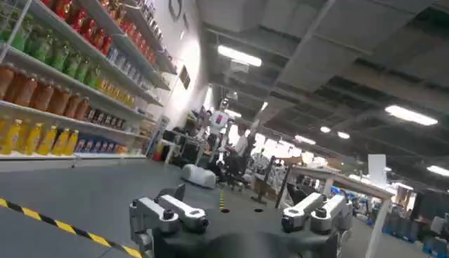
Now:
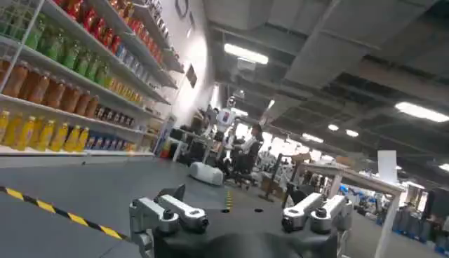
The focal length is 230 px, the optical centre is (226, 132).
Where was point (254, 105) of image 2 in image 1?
[247, 107]
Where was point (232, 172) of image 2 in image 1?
[225, 174]
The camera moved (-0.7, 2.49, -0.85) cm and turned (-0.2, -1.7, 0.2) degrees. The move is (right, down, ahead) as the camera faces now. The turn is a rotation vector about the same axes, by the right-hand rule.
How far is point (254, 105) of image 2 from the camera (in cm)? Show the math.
In image 1: (247, 107)
Lens distortion: small
With the camera's turn undone = (247, 107) rotated by (0.2, 1.7, -0.2) degrees = (254, 106)
Parallax in y = 106 - 105 = 1 px, too small to triangulate
Depth ~ 818.8 cm
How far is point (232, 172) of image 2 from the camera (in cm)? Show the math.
In image 1: (225, 174)
Lens distortion: small
With the camera's turn undone = (225, 174) rotated by (0.2, 1.7, -0.2) degrees = (232, 173)
Parallax in y = 173 - 172 = 1 px, too small to triangulate
Depth ~ 525.1 cm
